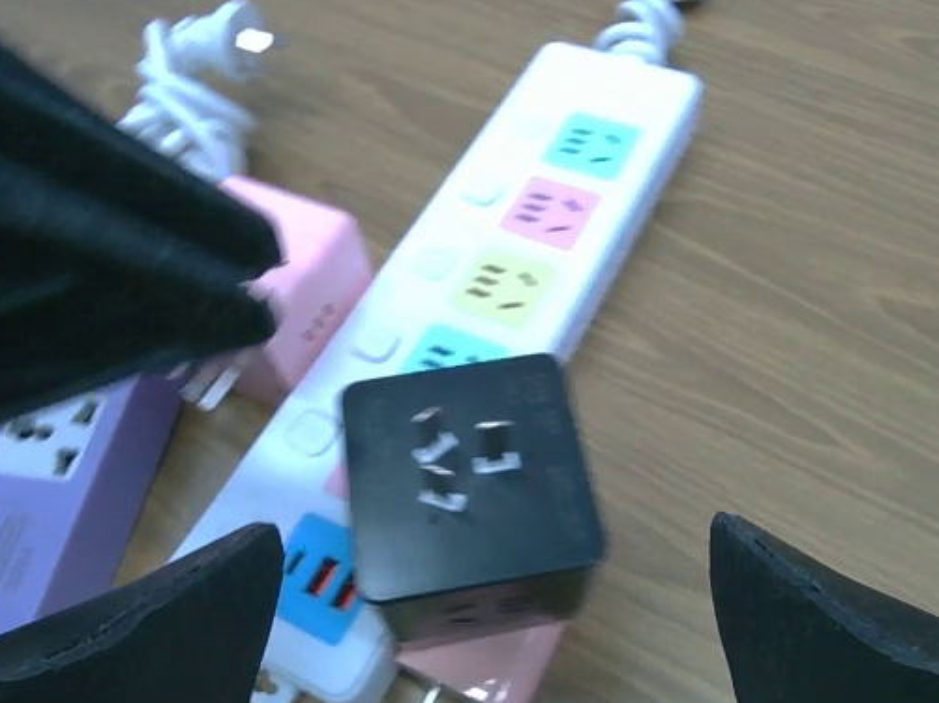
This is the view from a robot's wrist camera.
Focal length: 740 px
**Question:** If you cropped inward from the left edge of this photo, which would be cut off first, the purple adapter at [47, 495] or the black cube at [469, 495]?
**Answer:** the purple adapter

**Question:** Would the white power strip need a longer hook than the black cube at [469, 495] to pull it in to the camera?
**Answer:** yes

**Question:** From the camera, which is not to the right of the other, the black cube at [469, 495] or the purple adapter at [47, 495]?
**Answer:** the purple adapter

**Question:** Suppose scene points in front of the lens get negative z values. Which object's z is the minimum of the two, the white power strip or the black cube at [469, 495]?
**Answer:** the white power strip

